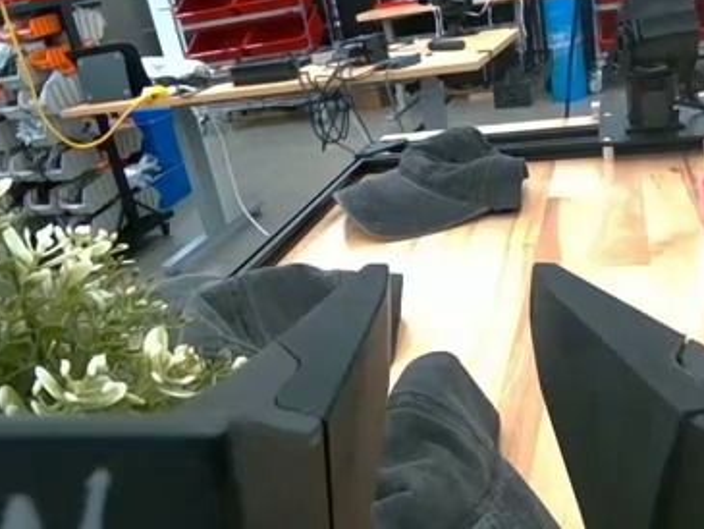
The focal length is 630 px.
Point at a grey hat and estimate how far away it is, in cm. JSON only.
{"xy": [454, 182], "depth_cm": 66.5}
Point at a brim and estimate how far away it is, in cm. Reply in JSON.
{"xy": [398, 211], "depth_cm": 63.7}
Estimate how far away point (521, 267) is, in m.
0.52
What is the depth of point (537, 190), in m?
0.68
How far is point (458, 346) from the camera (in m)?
0.43
